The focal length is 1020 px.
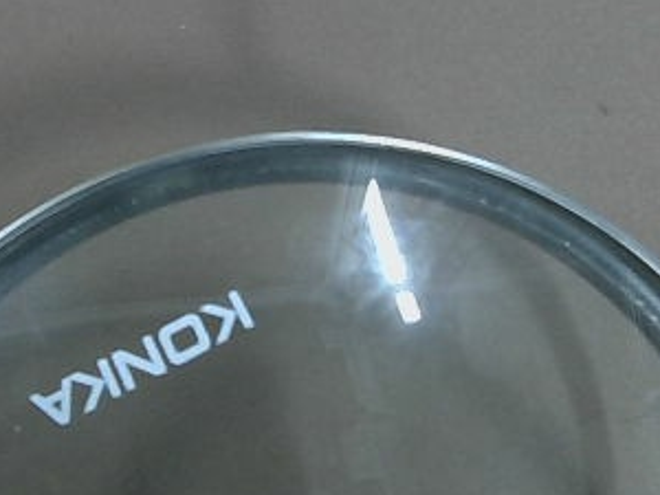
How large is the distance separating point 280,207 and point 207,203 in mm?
14

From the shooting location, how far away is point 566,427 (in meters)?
0.205

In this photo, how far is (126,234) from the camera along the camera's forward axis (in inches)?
7.62

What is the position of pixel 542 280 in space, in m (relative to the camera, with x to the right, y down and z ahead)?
(0.041, 0.006, 0.200)

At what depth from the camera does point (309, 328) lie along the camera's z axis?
0.200 m

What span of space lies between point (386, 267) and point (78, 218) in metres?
0.059

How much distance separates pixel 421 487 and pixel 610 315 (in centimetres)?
5.0

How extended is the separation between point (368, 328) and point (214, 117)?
5.2cm

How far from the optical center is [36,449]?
0.194 m

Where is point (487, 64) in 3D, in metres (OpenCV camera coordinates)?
(0.032, -0.037, 0.211)

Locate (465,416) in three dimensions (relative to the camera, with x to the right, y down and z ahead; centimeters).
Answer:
(2.6, 3.3, 20.4)

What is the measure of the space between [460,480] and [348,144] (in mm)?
70

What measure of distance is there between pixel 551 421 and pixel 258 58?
93 millimetres

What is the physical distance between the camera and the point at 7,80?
20.2cm

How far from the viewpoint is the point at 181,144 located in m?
0.205

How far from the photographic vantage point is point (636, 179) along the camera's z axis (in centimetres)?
21.4

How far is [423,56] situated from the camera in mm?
209

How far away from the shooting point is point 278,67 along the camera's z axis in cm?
20.7
